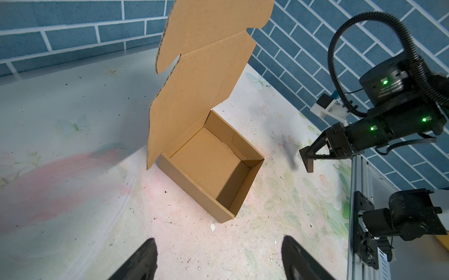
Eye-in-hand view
* **the box at (209, 159) left-right relation to gripper:** left
* **remaining stroke from the jaw tips to the box at (209, 159) (inches):** 9.1
